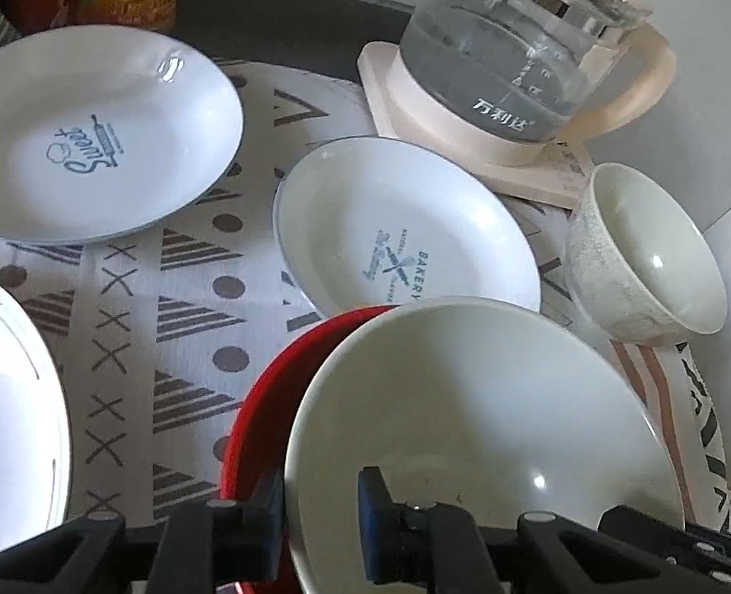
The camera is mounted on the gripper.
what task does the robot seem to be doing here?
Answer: Stacking or sorting dishes
Does the spot at (x=63, y=423) or the spot at (x=667, y=428) sit farther from the camera?
Answer: The spot at (x=667, y=428).
What's the range from the camera to the red bowl at (x=258, y=403)?
Answer: 0.186 m.
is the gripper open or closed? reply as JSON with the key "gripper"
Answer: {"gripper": "open"}
How far away does the spot at (x=576, y=422) sit from the point where this was shot?
Answer: 0.201 m.
How far would I have to move to get from the spot at (x=312, y=17) to the red bowl at (x=258, y=403) in a straight line?
Answer: 0.399 m.
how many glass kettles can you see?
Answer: There is one glass kettle.
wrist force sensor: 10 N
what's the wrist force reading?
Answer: 10 N
